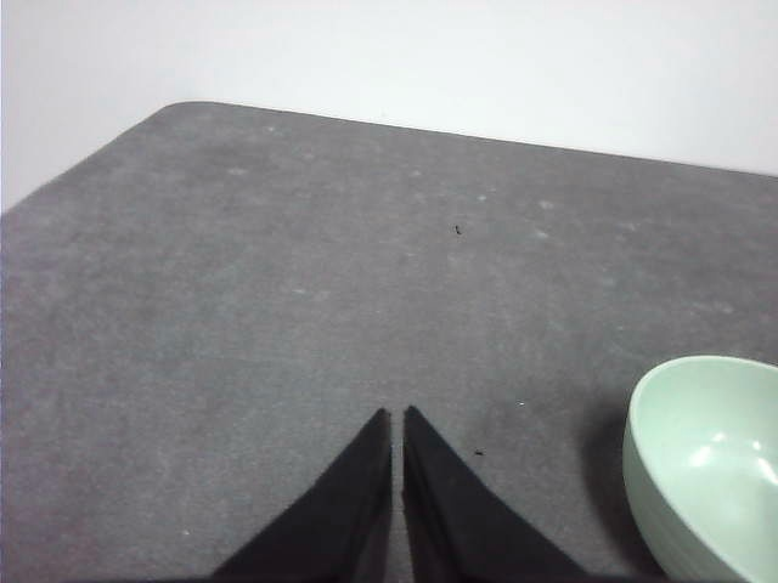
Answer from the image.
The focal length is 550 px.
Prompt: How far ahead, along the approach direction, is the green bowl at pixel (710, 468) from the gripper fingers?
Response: 0.124 meters

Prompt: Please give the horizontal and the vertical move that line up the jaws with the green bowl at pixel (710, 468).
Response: right 0.155 meters, down 0.109 meters

